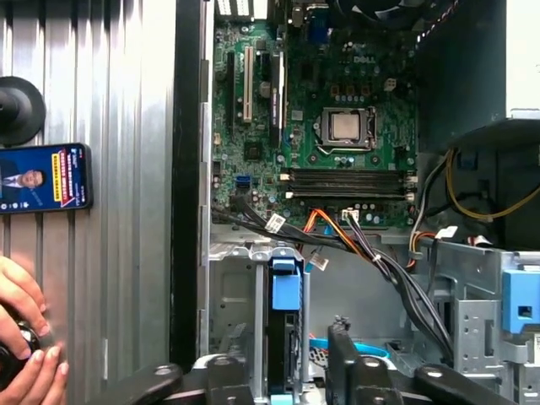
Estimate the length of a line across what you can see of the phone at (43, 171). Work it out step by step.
Actual span ≈ 7.7 cm
Endpoints: (42, 146), (47, 210)
Span in the image = √((47 − 42)² + (210 − 146)²) = 64 px
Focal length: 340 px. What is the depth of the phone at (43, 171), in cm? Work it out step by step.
Distance = focal length × actual span / span in the image = 340 × 7.7 / 64 = 40.9 cm
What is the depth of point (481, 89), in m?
0.292
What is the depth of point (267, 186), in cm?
39.6
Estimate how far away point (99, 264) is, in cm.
40.8
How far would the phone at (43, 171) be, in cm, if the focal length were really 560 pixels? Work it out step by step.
Distance = focal length × actual span / span in the image = 560 × 7.7 / 64 = 67.4 cm
